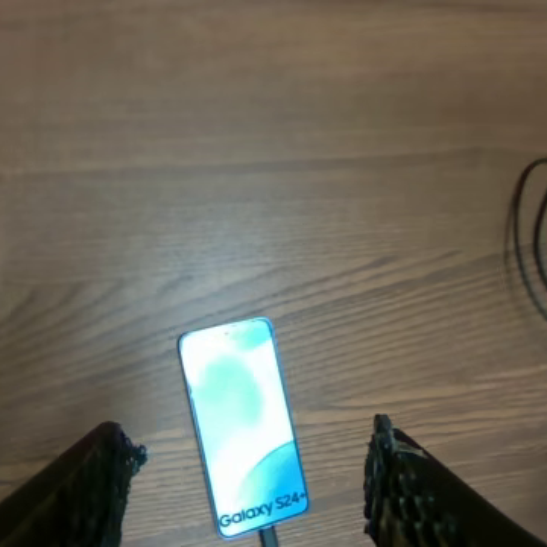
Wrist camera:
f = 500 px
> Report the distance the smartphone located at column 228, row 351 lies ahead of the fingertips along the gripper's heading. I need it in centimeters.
25.3
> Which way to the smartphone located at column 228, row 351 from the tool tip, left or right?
left
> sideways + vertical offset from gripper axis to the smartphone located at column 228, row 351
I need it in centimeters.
left: 2.0, down: 15.4
